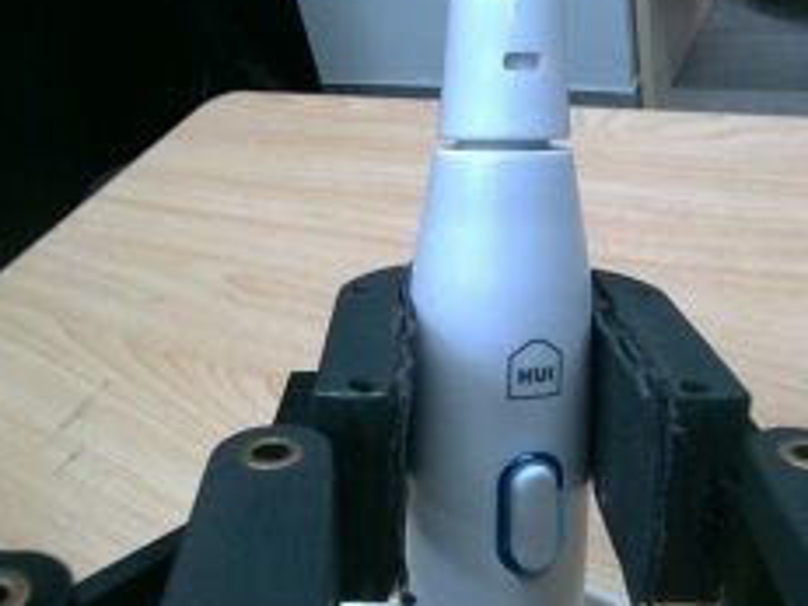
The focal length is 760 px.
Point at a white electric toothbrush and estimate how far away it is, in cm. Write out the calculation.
Pixel: (498, 274)
Endpoints: (414, 282), (589, 285)
Span in pixels = √((589 - 414)² + (285 - 282)²) = 175 px
True span ≈ 2.0 cm
Depth = focal length × true span / span in pixels = 760 × 2.0 / 175 = 8.7 cm
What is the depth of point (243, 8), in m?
1.307
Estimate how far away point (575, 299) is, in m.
0.088
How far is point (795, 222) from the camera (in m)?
0.329
